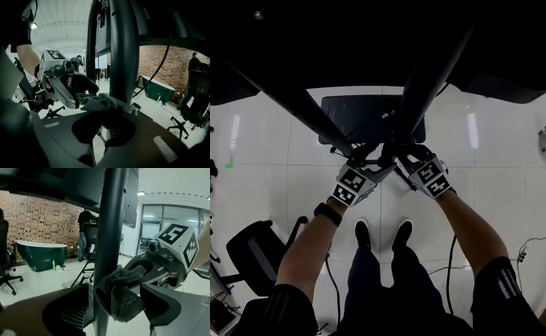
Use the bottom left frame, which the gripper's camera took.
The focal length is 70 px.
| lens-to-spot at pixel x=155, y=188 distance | 1.86 m |
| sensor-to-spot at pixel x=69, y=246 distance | 2.48 m |
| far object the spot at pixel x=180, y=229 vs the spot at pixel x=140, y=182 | the spot at pixel x=140, y=182 |
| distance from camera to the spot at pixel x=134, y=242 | 3.35 m |
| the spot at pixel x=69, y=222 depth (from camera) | 2.27 m |
